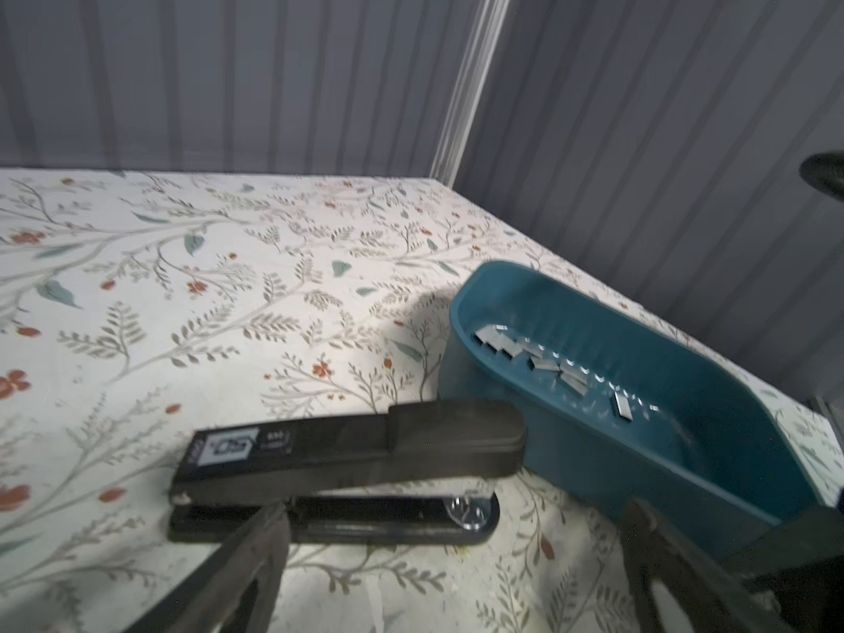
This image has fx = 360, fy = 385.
- TCP lateral offset to the blue tray at pixel [701, 456]: right by 21.0 cm
- the blue tray at pixel [701, 456] depth (from camera): 29.7 cm
